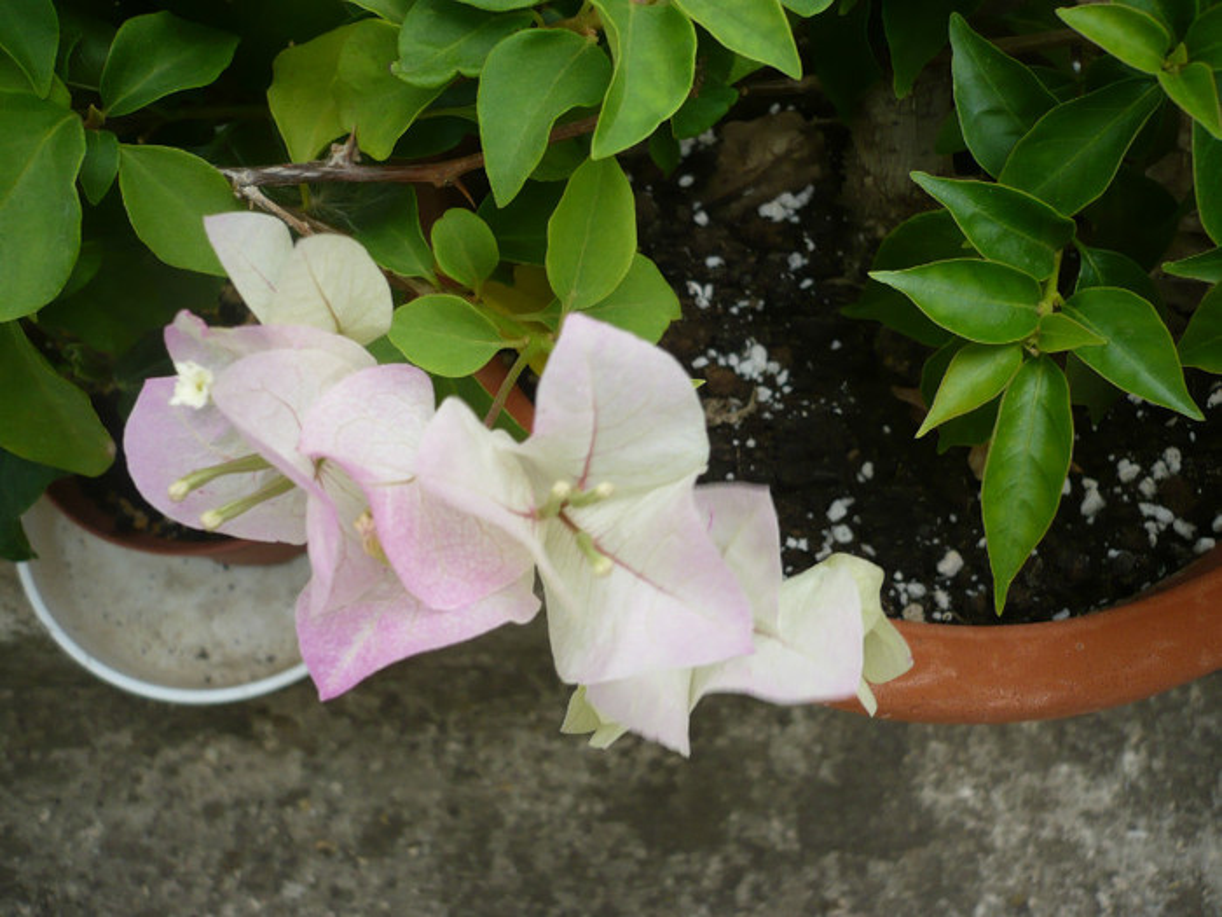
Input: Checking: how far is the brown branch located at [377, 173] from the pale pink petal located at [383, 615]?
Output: 11.6 cm
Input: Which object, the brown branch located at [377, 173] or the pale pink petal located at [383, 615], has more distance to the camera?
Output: the brown branch
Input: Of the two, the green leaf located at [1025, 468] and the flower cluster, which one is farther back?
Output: the green leaf
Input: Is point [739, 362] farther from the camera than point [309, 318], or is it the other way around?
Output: point [739, 362]
